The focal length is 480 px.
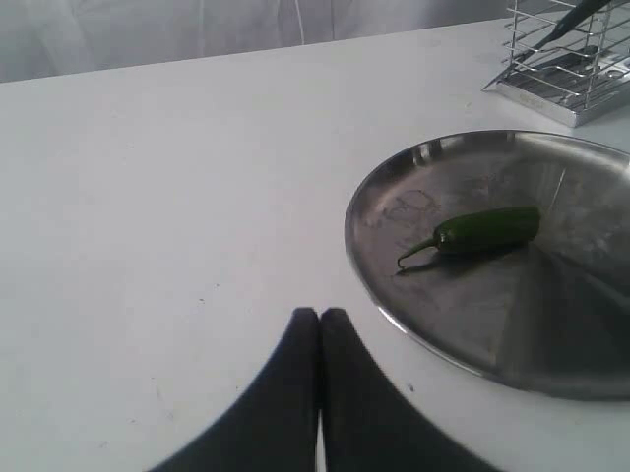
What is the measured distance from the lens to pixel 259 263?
1.143 ft

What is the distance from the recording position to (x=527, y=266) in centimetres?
32.0

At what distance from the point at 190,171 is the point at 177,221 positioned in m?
0.078

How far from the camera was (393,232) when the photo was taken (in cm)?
35.6

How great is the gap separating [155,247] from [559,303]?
0.283m

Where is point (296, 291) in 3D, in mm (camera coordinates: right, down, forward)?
(-11, 52, 323)

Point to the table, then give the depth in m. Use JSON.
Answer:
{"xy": [149, 197], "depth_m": 0.430}

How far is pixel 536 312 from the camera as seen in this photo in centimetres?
29.1

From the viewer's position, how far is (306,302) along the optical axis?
0.314 metres

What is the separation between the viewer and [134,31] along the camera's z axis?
709 mm

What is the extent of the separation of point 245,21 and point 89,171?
36.7cm

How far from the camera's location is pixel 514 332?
0.281 metres

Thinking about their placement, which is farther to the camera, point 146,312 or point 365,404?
point 146,312

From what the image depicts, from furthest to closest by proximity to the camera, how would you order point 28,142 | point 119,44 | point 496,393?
point 119,44 > point 28,142 > point 496,393

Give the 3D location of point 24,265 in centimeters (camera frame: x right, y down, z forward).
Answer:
(-21.9, 3.9, 37.1)

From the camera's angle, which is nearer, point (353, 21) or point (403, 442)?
point (403, 442)

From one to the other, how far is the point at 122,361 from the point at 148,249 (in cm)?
10.1

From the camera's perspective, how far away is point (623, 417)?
237 mm
